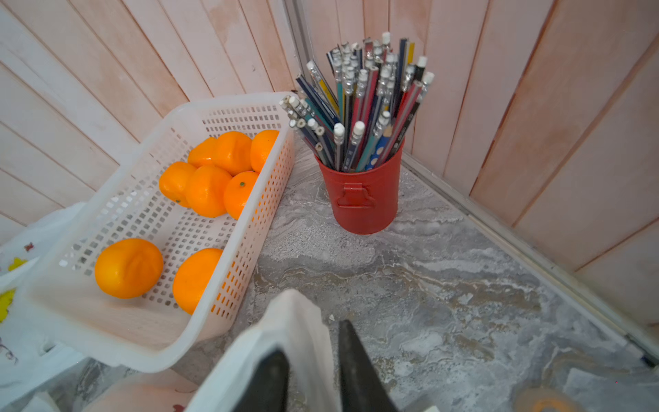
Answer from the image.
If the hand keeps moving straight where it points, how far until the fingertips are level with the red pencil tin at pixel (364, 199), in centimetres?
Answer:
Close to 16.1cm.
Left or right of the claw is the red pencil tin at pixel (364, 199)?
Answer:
My answer: right.
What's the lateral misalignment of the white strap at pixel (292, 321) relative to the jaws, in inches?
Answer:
0.4in to the left, roughly.
